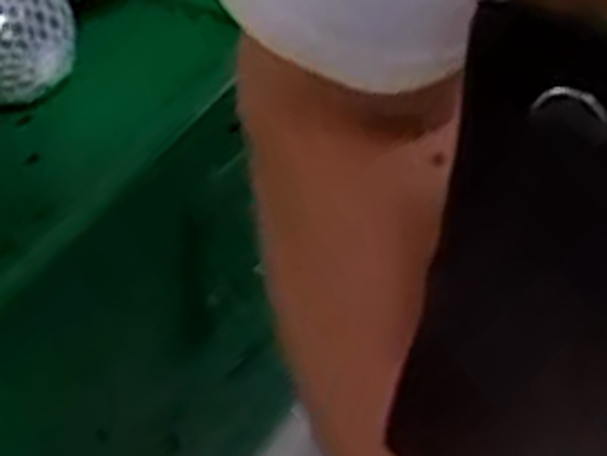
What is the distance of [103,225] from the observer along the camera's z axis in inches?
20.11

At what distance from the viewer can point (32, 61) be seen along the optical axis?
0.877m

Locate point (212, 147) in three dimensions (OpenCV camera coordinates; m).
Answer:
(-0.042, -0.037, 0.581)

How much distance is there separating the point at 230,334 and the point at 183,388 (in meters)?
0.052

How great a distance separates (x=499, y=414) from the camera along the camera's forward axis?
10.57 inches

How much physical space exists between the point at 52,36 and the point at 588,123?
0.697 meters

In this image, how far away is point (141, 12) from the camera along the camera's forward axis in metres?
1.002

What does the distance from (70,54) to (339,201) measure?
577mm

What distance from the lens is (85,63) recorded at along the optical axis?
940 millimetres

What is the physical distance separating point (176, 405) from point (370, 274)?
289mm

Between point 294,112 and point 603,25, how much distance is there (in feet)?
0.538

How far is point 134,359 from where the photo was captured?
574 mm

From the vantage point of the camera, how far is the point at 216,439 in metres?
0.709

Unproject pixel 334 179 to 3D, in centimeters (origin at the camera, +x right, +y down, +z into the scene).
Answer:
(0.9, -1.4, 37.8)

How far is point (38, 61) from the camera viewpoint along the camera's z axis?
0.881m

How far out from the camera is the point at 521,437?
0.269 meters

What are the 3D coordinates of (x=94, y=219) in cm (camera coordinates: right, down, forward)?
(-8.4, -0.4, 50.3)
